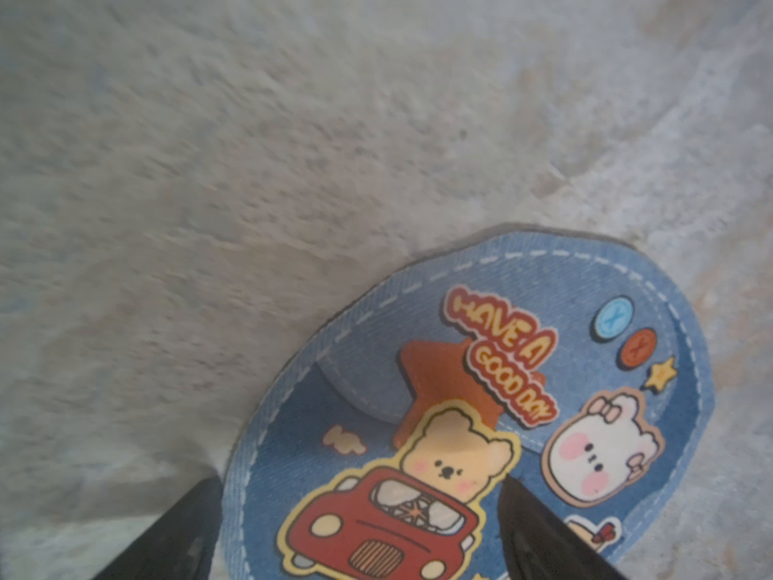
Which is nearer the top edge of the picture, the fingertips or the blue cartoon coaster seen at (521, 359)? The blue cartoon coaster seen at (521, 359)
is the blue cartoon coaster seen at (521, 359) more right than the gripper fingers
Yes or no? Yes
